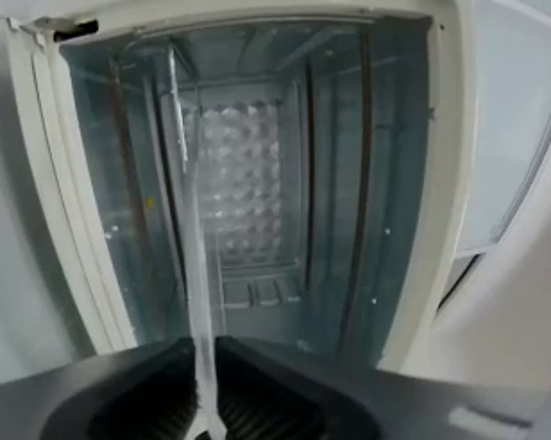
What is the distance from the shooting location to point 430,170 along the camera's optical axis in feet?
0.547

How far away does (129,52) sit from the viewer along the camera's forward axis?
140mm

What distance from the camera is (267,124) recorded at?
362 millimetres

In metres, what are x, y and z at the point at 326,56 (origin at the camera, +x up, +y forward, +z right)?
(0.149, 0.233, 0.054)

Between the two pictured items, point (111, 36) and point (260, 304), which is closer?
point (111, 36)

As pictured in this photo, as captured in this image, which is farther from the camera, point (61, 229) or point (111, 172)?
point (111, 172)

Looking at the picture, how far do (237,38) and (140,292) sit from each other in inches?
9.22

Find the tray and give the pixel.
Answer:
(194,274)

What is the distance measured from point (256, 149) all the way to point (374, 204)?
0.200 m

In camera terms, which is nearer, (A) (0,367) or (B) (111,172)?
(A) (0,367)

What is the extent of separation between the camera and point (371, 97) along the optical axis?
198mm

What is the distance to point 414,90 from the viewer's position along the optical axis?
16.2 centimetres

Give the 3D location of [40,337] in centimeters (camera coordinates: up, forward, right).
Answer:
(-7.1, 10.8, -12.8)

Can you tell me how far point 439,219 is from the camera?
0.172 m

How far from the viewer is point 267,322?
1.171 ft

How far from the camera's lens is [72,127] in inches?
4.39

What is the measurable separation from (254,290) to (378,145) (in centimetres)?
27.8

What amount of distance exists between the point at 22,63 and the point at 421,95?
8.51 inches
